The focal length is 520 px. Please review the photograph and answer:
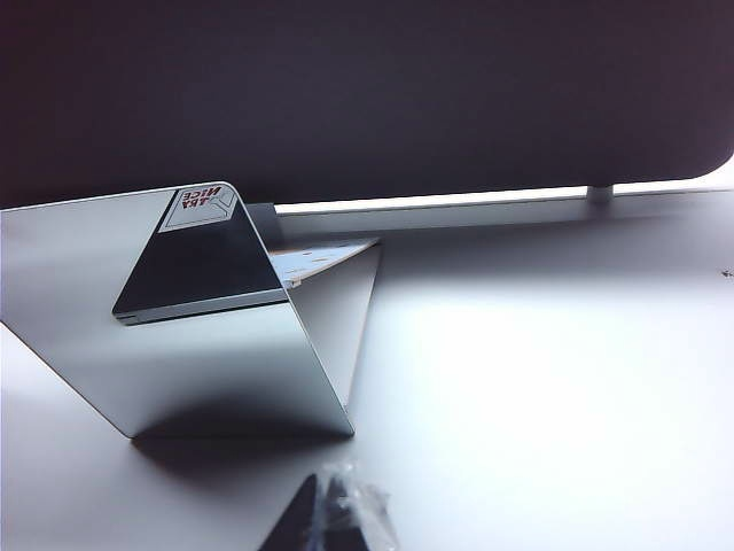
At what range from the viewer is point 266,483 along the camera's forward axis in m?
0.385

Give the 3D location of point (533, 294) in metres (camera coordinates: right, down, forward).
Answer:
(0.140, 0.018, 0.455)

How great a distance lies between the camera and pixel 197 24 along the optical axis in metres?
0.433

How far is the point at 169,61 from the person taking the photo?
1.521 ft

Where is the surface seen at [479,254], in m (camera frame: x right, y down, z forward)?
(0.103, -0.019, 0.504)

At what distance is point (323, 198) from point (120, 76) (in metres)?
0.218

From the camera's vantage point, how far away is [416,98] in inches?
17.61

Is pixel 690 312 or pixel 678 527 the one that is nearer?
pixel 678 527

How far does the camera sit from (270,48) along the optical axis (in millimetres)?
437

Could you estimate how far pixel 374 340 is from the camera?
1.504ft

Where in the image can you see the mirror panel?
(207,346)

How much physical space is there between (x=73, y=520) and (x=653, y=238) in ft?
1.739

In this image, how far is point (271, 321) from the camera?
305 millimetres

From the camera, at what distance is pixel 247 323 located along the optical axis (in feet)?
1.009

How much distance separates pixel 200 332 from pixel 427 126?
271 mm

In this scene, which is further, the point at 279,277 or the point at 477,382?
the point at 477,382

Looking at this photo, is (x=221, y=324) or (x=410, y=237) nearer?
(x=221, y=324)

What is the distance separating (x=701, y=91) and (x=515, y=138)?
14.2cm
